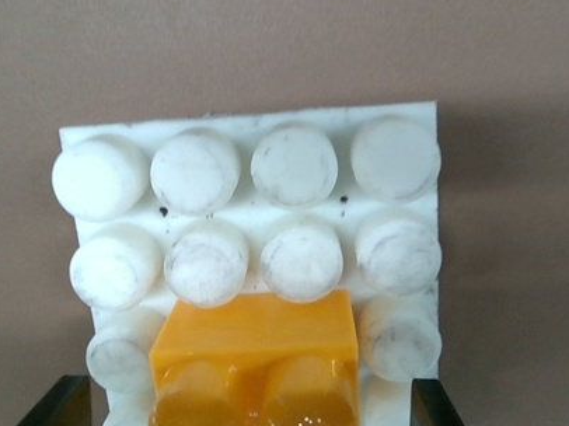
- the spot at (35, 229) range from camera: 8.0 in.
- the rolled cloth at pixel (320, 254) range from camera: No rolled cloth in view.
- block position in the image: (255, 383)
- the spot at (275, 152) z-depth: 6.6 in.
